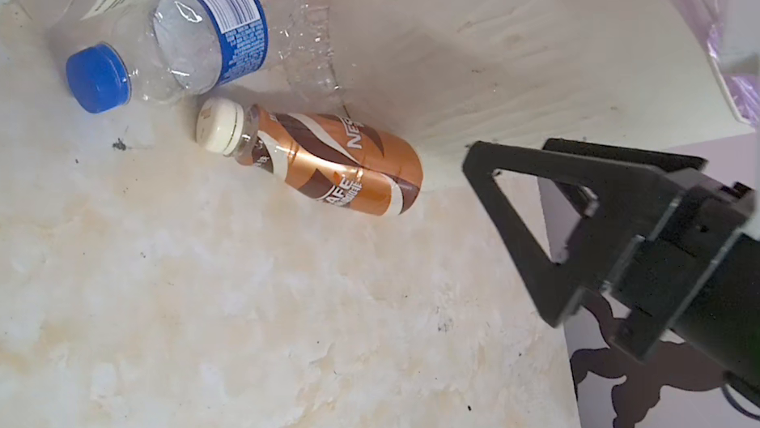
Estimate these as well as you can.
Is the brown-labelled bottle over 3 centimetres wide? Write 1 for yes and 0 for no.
1
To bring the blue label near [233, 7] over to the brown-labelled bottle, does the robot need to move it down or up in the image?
Down
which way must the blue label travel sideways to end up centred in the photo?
Right
